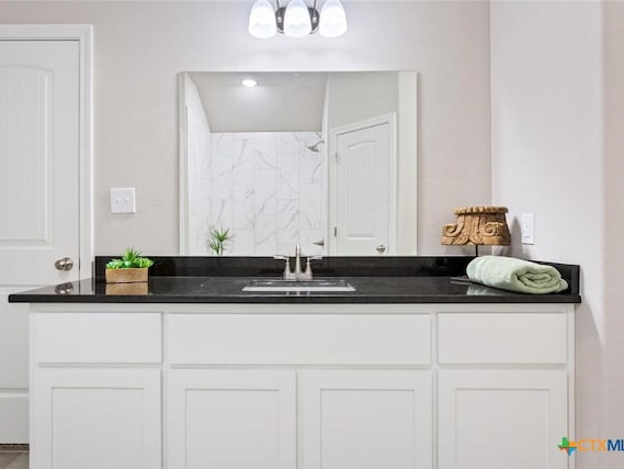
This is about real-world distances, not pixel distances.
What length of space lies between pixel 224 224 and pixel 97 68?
2.94 feet

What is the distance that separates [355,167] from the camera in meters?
2.01

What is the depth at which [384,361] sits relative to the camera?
1.42m

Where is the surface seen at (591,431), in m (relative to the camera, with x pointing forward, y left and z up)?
(1.41, -0.86, -0.60)

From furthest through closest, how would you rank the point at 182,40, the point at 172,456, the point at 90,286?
the point at 182,40, the point at 90,286, the point at 172,456

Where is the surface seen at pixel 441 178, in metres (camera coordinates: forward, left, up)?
(2.03, -0.57, 0.25)

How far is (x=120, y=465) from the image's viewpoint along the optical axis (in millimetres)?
1418

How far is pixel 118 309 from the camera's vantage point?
1420 mm

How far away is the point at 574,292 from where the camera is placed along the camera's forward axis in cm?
144

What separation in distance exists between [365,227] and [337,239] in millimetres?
137

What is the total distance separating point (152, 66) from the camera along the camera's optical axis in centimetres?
200

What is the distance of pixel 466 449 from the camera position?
1426 mm

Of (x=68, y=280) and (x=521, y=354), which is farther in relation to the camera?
(x=68, y=280)

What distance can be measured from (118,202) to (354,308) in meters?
1.20

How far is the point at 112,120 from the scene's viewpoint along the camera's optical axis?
200 cm

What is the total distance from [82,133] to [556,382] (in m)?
2.06

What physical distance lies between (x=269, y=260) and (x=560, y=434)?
1238 millimetres

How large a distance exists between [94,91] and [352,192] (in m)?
1.23

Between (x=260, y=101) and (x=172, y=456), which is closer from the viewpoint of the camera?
(x=172, y=456)

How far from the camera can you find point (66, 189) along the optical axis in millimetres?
1980

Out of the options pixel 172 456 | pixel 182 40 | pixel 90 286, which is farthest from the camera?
pixel 182 40

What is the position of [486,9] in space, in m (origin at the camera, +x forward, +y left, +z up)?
(2.03, -0.77, 1.00)

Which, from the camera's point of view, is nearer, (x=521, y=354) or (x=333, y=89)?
(x=521, y=354)
